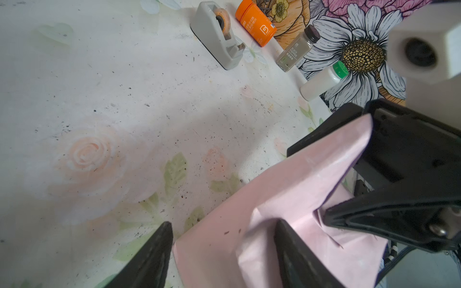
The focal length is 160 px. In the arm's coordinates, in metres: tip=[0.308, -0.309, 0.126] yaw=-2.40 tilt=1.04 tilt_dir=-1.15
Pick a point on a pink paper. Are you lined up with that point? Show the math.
Pink paper: pixel (237, 264)
Where the gripper would land if it went straight down: (175, 232)
Error right in the image ≈ 0.003 m
Error up in the image ≈ -0.014 m
Image right, in the arm's axes = (cos(yaw), sin(yaw)) = (cos(-2.40), sin(-2.40)) = (-0.737, -0.675)
Image up, in the arm's axes = (-sin(yaw), cos(yaw)) = (0.675, -0.737)
Move = error right × image right + error up × image up = 0.003 × (-0.737, -0.675) + (-0.014) × (0.675, -0.737) = (-0.012, 0.008) m
Target = tip + move = (0.308, -0.309) + (-0.012, 0.008) = (0.296, -0.301) m
Distance to move = √((-0.012)² + 0.008²) = 0.014 m
Lined up (within 0.02 m)? 0.014 < 0.02, so yes
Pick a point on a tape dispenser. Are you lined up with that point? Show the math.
Tape dispenser: pixel (210, 23)
Where the gripper would land if it went straight down: (175, 232)
Error right in the image ≈ 0.011 m
Error up in the image ≈ 0.326 m
Image right, in the arm's axes = (cos(yaw), sin(yaw)) = (cos(-2.40), sin(-2.40)) = (-0.737, -0.675)
Image up, in the arm's axes = (-sin(yaw), cos(yaw)) = (0.675, -0.737)
Move = error right × image right + error up × image up = 0.011 × (-0.737, -0.675) + 0.326 × (0.675, -0.737) = (0.212, -0.248) m
Target = tip + move = (0.308, -0.309) + (0.212, -0.248) = (0.520, -0.557) m
Distance to move = √(0.212² + (-0.248)²) = 0.326 m
Lined up (within 0.02 m)? 0.326 ≥ 0.02, so no
